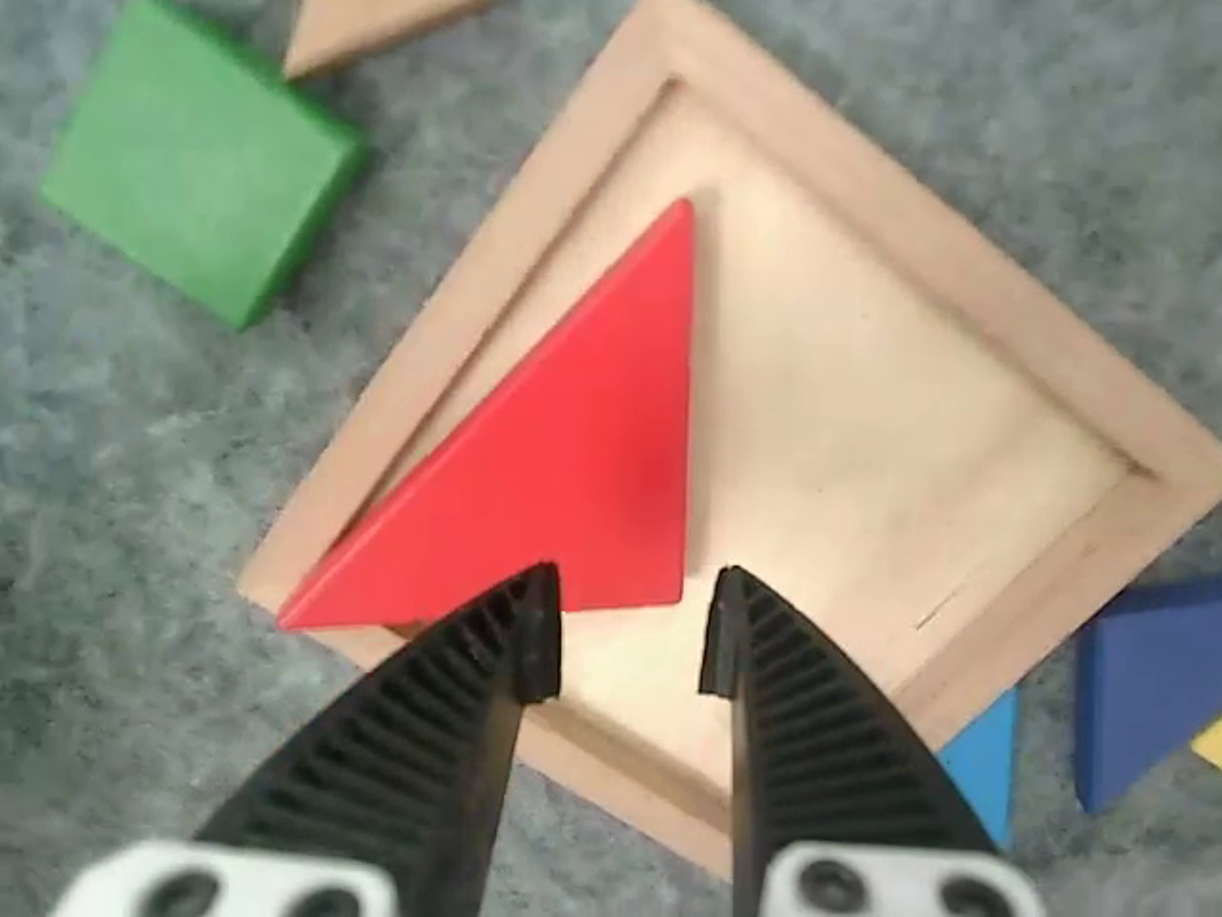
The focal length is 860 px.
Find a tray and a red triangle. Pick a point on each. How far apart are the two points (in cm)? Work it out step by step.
Tray: at (915, 251), depth ≈ 13.7 cm
Red triangle: at (556, 488), depth ≈ 15.3 cm
Offset in the image plane ≈ 7.0 cm
Depth offset = 15.3 − 13.7 = 1.6 cm
Total distance = √(offset in the image plane² + depth offset²) = √(7.0² + 1.6²) = 7.2 cm
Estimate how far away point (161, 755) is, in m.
0.18
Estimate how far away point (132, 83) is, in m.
0.13
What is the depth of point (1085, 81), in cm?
13.5
